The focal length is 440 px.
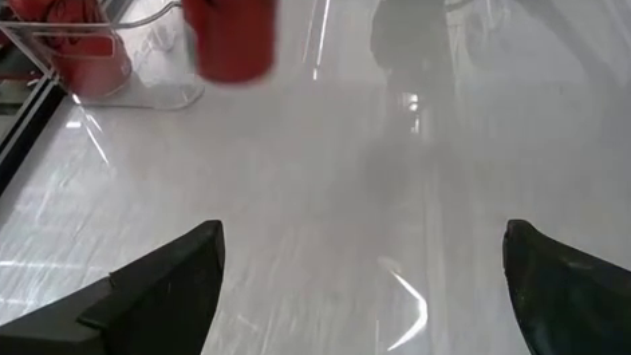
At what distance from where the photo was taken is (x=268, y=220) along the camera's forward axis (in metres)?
0.353

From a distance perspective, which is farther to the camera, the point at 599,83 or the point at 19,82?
the point at 19,82

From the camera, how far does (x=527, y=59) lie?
0.433 m

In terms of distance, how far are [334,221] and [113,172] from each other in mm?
211

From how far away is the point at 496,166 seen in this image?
36.0 centimetres

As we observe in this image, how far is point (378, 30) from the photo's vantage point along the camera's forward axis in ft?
1.596

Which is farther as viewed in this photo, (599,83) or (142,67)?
(142,67)

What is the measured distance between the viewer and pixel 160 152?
40.8 centimetres

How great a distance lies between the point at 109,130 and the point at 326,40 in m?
0.247

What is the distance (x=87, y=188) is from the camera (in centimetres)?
39.1

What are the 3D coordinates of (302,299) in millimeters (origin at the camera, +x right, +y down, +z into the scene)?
(-9, 87, 312)

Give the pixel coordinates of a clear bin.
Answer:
(156, 58)

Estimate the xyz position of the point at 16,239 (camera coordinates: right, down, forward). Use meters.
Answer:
(-0.250, 0.051, 0.367)

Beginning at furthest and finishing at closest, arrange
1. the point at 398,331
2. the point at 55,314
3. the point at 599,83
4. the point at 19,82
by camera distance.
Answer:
the point at 19,82
the point at 599,83
the point at 398,331
the point at 55,314

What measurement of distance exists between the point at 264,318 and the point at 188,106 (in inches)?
9.35

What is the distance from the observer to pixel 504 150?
14.53 inches

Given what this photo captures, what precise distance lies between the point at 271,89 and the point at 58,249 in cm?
23.9

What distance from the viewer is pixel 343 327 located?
29.7 centimetres
